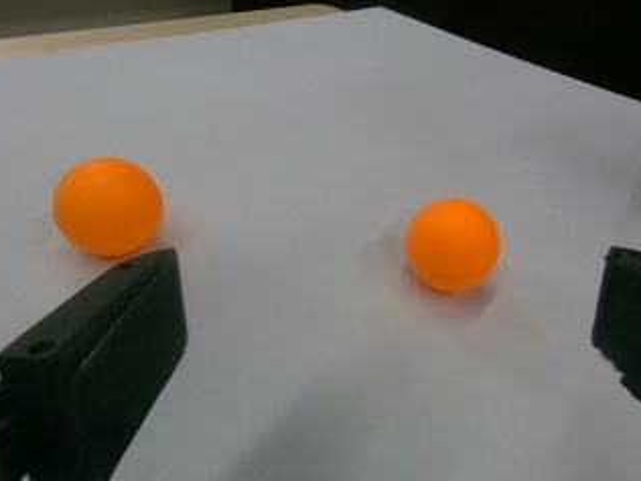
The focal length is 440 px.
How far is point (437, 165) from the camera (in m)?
0.279
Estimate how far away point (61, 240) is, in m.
0.185
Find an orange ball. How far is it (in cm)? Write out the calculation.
Pixel: (108, 201)
Opposite edges: (107, 157), (107, 254)
Size in the image = 254 - 157 = 97 px
Actual size ≈ 3.8 cm
Distance = focal length × actual size / size in the image = 440 × 3.8 / 97 = 17.2 cm
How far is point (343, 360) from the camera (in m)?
0.161
